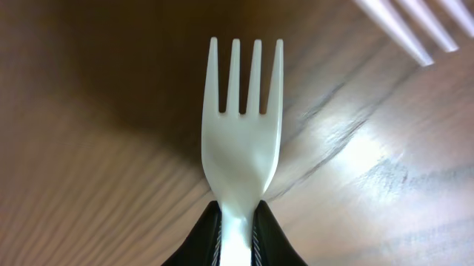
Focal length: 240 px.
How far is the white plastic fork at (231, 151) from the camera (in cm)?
8.7
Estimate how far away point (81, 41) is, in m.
0.080
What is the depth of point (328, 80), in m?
0.079
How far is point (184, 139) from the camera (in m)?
0.095
